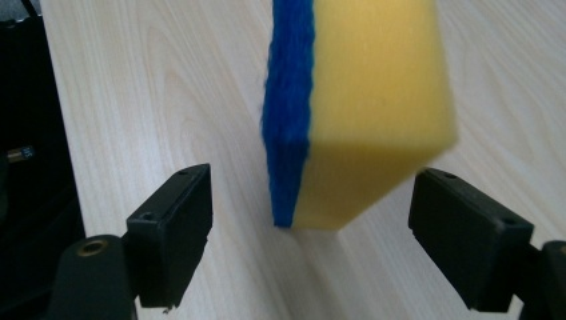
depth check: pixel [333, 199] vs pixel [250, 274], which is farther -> Pixel [250, 274].
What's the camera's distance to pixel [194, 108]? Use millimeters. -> 179 mm.
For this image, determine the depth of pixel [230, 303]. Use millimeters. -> 142 mm.
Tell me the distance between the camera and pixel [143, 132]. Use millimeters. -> 174 mm.
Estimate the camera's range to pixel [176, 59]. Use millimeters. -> 193 mm.
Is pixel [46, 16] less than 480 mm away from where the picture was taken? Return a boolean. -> True
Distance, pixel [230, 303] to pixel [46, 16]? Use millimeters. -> 236 mm.
